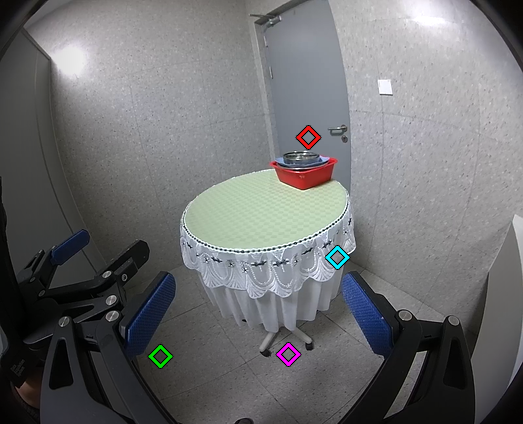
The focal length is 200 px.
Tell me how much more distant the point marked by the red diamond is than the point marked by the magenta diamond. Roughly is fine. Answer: 54 centimetres.
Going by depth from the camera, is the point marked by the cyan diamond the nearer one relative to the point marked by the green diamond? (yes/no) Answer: Yes.
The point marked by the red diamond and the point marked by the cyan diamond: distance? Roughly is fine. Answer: 127 centimetres.
